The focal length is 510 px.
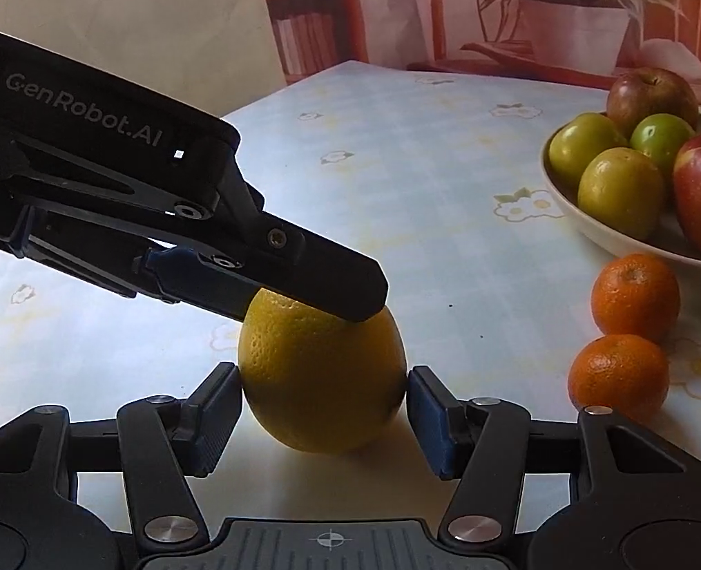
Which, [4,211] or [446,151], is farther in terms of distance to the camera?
[446,151]

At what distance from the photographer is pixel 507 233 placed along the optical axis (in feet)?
0.869

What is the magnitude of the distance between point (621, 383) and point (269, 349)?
0.351 ft

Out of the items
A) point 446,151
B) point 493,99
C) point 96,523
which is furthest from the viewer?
point 493,99

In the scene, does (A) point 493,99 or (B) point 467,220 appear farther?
(A) point 493,99

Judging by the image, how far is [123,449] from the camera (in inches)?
2.97

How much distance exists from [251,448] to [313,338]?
8.0 cm

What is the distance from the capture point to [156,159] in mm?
89

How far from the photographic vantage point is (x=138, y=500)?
63 mm

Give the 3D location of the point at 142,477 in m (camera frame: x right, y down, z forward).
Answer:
(-0.030, 0.029, 0.068)

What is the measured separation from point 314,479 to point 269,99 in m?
0.484

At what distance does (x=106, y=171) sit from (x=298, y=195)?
10.21 inches

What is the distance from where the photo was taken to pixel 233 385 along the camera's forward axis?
12.7 centimetres

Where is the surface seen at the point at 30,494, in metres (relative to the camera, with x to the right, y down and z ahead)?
(-0.044, 0.030, 0.058)

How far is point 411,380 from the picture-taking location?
0.132 metres

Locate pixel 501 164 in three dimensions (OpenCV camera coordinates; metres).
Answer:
(0.102, -0.080, 0.329)

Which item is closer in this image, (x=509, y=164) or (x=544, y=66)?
(x=509, y=164)

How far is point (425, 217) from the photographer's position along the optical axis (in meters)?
0.292

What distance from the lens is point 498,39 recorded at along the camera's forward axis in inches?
23.25

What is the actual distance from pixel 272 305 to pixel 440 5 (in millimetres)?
623

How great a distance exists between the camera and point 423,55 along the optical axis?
673mm

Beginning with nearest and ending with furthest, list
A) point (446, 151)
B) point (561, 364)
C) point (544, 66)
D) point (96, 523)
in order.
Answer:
point (96, 523)
point (561, 364)
point (446, 151)
point (544, 66)

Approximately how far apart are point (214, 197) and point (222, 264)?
29 millimetres
